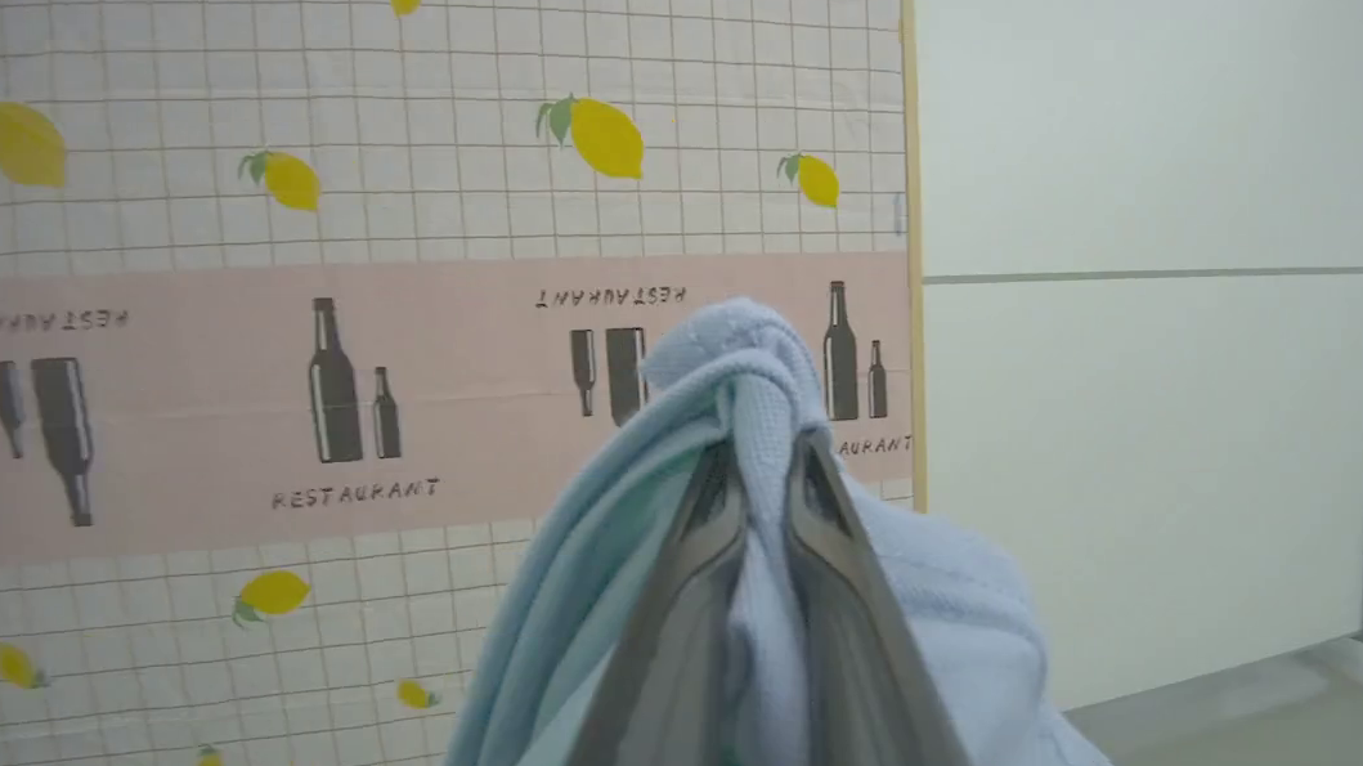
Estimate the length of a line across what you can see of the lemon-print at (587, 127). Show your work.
Real size ≈ 11.8 cm
Opposite edges: (550, 103), (641, 162)
Apparent size = √((641 − 550)² + (162 − 103)²) = 108 px
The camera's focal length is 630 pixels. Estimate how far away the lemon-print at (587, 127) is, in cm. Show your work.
Depth = focal length × real size / apparent size = 630 × 11.8 / 108 = 68.8 cm
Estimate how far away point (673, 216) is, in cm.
74.7
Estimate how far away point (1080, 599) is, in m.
1.033
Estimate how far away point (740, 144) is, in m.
0.752
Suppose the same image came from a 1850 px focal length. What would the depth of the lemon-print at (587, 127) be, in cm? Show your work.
Depth = focal length × real size / apparent size = 1850 × 11.8 / 108 = 202.1 cm
